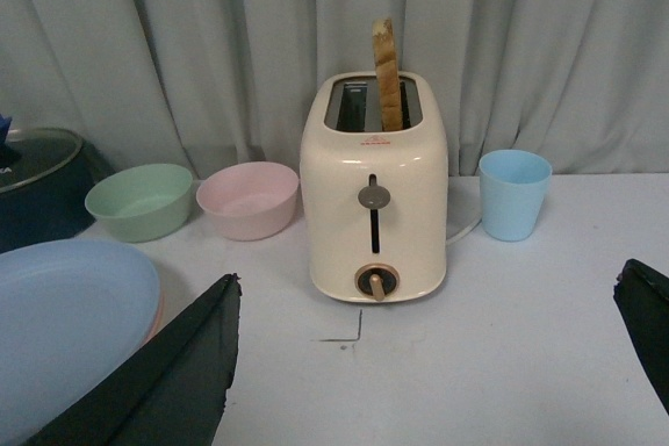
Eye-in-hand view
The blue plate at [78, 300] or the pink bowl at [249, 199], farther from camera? pink bowl
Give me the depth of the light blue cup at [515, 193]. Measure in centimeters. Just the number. 47.6
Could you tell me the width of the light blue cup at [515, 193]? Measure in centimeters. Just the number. 6.6
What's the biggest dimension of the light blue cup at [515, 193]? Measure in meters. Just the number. 0.104
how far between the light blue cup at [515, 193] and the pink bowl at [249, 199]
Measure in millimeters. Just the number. 331
